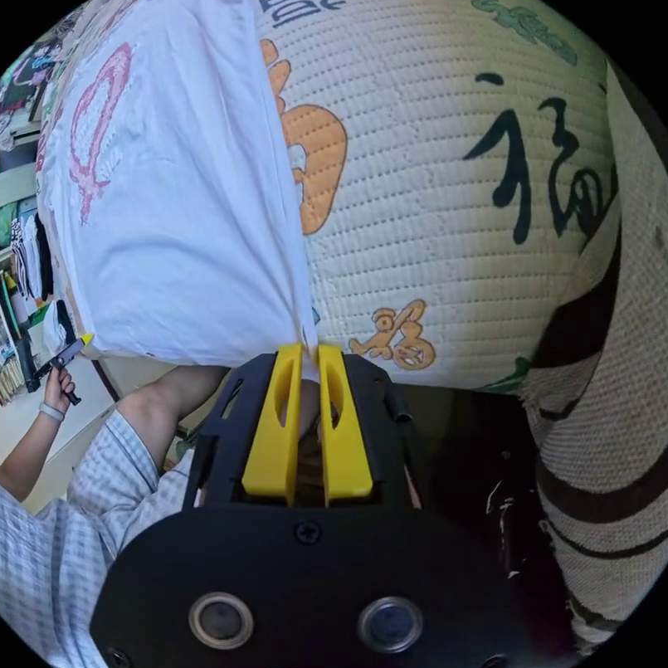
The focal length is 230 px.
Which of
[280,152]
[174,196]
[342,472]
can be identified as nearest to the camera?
[342,472]

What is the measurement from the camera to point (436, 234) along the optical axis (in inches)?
4.19

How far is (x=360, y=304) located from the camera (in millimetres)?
135

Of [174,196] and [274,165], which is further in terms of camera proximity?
[174,196]

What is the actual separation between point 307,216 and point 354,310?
60 mm

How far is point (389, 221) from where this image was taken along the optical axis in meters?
0.111

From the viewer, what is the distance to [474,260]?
105 millimetres

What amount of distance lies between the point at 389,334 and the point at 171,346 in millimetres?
229

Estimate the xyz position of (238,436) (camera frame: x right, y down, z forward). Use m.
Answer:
(-0.031, 0.033, 0.067)

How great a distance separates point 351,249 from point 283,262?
4.3 centimetres

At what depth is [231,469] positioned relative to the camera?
0.057m

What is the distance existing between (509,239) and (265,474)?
0.143 meters

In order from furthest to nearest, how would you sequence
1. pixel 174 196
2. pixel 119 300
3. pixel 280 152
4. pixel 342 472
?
1. pixel 119 300
2. pixel 174 196
3. pixel 280 152
4. pixel 342 472

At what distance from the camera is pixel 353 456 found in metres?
0.065

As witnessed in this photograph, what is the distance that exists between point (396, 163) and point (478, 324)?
9.5cm

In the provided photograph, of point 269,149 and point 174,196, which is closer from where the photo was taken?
point 269,149

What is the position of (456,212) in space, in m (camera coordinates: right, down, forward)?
(0.061, -0.059, 0.098)

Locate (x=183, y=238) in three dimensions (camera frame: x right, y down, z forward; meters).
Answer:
(-0.116, -0.077, 0.152)

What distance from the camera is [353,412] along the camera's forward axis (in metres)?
0.080

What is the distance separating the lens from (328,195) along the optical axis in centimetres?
11.4

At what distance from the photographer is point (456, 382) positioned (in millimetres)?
155

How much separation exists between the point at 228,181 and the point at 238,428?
14.4 cm
